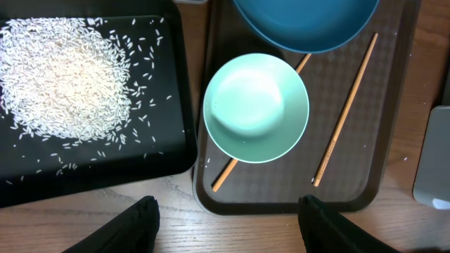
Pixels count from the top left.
If a printed copy of the photo were rotated by 180 degrees twice, where would the black tray located at (124, 168) be, right or left? Answer: left
Dragging the black tray located at (124, 168) to the left in the image: toward the centre or away from the centre? Answer: away from the centre
